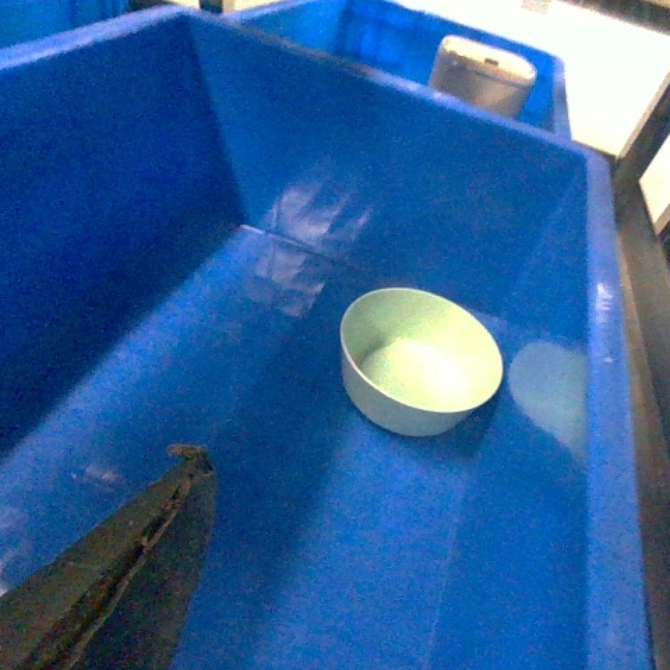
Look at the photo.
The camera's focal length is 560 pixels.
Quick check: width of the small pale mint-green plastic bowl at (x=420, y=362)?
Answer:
11.8 centimeters
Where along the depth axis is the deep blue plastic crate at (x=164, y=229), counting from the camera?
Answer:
48.8 centimeters
